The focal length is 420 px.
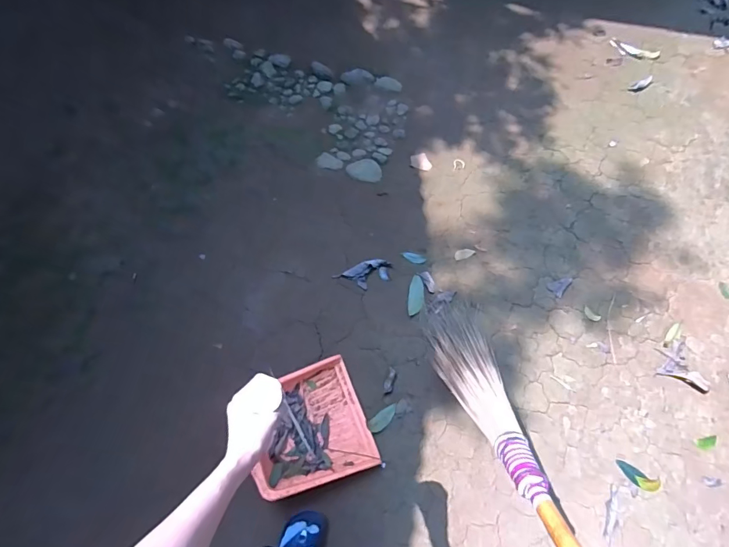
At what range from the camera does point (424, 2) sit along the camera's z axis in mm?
1909

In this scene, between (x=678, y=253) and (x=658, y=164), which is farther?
(x=658, y=164)

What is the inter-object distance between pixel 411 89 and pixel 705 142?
3.733 ft

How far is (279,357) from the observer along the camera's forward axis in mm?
1244

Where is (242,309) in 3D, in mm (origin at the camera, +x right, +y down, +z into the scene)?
(-372, 110, 1287)

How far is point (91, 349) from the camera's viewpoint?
119.1 centimetres

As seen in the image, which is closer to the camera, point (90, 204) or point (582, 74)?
point (90, 204)

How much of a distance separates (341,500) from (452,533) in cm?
29.5

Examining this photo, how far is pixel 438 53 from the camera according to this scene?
177.8 centimetres

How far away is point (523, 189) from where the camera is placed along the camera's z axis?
1.519 metres

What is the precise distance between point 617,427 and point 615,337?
26.9 centimetres

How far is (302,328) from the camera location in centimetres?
128.6

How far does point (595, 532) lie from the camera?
108.9 cm

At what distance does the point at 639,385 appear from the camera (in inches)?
48.87

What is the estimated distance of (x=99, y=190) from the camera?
1.417m

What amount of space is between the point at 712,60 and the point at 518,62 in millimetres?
834

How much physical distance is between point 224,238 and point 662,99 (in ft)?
5.881

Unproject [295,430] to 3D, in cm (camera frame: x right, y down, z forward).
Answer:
(-18.2, 41.5, 111.9)

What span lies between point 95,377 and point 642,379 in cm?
156.4

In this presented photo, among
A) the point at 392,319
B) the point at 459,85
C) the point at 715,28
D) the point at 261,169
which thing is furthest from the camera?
the point at 715,28

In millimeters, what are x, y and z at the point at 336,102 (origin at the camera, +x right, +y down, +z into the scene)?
(-108, -666, 1654)

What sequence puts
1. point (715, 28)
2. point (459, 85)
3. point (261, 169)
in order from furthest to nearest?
point (715, 28) > point (459, 85) > point (261, 169)
